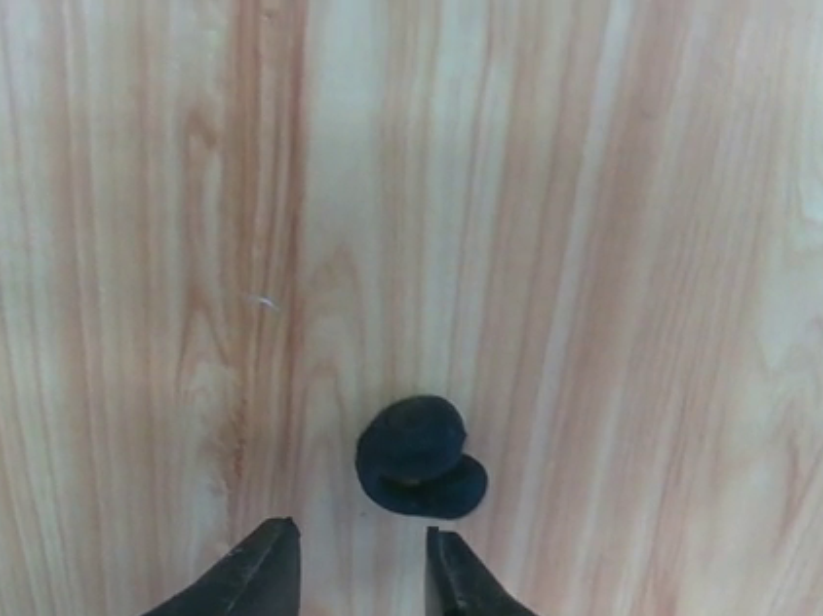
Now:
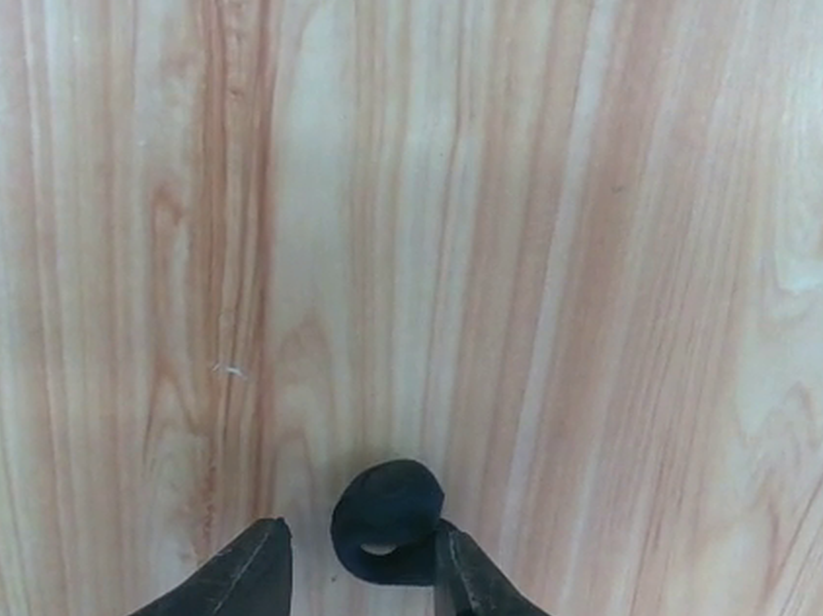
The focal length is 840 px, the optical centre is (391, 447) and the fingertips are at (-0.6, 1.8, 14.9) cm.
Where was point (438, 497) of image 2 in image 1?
[459, 434]
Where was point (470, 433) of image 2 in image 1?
[498, 363]
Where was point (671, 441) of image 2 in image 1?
[694, 373]
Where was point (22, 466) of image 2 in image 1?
[56, 401]
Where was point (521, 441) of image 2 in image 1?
[548, 371]
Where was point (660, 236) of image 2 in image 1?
[686, 165]
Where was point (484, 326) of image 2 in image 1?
[513, 254]
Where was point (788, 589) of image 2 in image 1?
[806, 524]
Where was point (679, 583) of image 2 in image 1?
[700, 518]
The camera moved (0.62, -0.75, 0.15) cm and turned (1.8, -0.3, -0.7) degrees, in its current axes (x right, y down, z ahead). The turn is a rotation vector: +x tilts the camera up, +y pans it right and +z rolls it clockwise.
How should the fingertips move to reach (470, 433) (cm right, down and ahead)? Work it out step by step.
Same point in image 1: (498, 363)
Lens distortion: small
Without the rotation = (498, 363) rotated by (-1.8, 0.3, 0.7) degrees = (503, 391)
Disparity in y = 391 - 433 = -42 px
Pixels from centre = 391 - 447 = -56 px
Depth = (focal length * move down - pixels from centre * move ahead) / disparity = (840 * (-0.75) - (-56) * 0.15) / (-42) = (-630 - (-8.4)) / (-42) = -621.6 / (-42) = 14.8 cm
Right of the camera = (x - centre x) * depth / focal length = (470 - 391) * 14.8 / 840 = 1.4 cm
Down from the camera = (y - centre y) * depth / focal length = (433 - 447) * 14.8 / 840 = -0.2 cm
From the fingertips = (right, down, depth) - fingertips = (1.4, -0.2, 14.8) - (-0.6, 1.8, 14.9) = (2.0, -2.0, -0.1) cm
Between the fingers? maybe
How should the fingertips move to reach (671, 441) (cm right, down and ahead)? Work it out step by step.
Same point in image 1: (694, 373)
Lens distortion: small
Without the rotation = (694, 373) rotated by (-1.8, 0.3, 0.7) degrees = (699, 403)
Disparity in y = 403 - 441 = -38 px
Pixels from centre = 403 - 447 = -44 px
Depth = (focal length * move down - pixels from centre * move ahead) / disparity = (840 * (-0.75) - (-44) * 0.15) / (-38) = (-630 - (-6.6)) / (-38) = -623.4 / (-38) = 16.4 cm
Right of the camera = (x - centre x) * depth / focal length = (671 - 391) * 16.4 / 840 = 5.5 cm
Down from the camera = (y - centre y) * depth / focal length = (441 - 447) * 16.4 / 840 = -0.1 cm
From the fingertips = (right, down, depth) - fingertips = (5.5, -0.1, 16.4) - (-0.6, 1.8, 14.9) = (6.1, -1.9, 1.5) cm
Between the fingers? no
